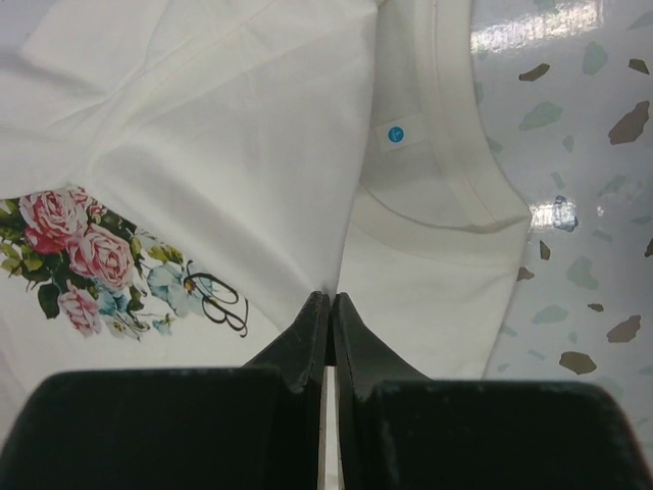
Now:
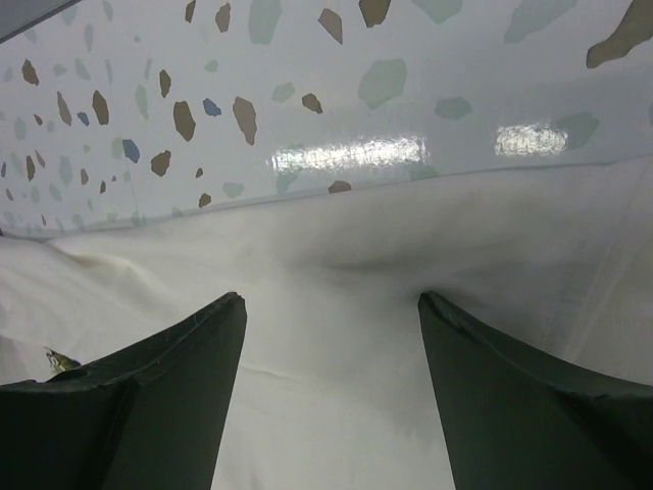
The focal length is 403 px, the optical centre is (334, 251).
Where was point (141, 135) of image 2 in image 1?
out of view
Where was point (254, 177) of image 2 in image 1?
out of view
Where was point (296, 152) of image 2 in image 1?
out of view
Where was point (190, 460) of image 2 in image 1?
on the gripper
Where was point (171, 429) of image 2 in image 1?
on the gripper
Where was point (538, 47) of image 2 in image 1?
out of view
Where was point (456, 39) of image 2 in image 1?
out of view
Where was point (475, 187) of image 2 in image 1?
out of view
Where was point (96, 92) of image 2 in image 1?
out of view
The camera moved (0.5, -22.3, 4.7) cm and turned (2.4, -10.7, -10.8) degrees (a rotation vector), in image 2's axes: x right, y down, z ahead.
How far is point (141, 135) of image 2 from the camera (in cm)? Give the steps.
Match in image 1: out of view, so can't triangulate
Depth by eye ≈ 21.5 cm
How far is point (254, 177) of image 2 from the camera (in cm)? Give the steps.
Match in image 1: out of view, so can't triangulate
Depth by eye ≈ 18.2 cm
